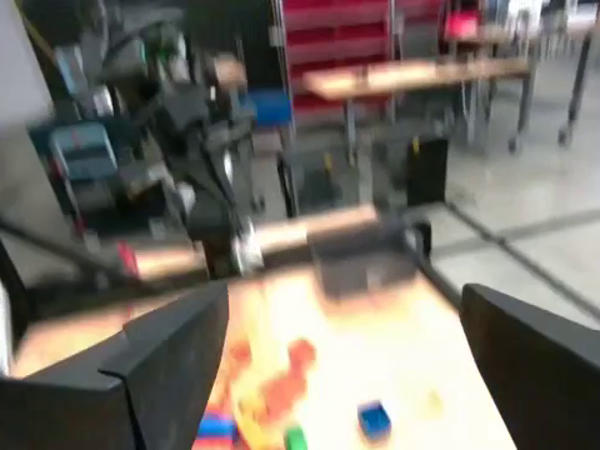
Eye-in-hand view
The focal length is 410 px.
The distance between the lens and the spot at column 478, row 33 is 3.82 meters.
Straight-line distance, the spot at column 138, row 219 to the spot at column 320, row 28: 2.74 meters.
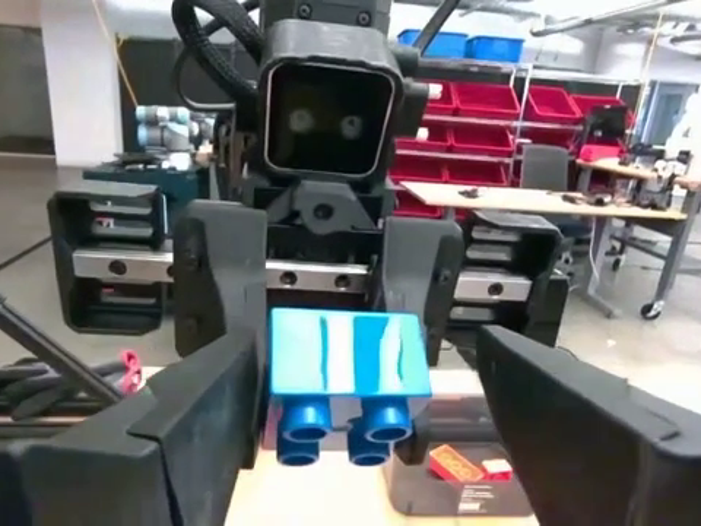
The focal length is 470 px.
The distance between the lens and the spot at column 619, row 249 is 4.20 meters.
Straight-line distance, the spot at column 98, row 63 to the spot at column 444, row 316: 5.76 meters.
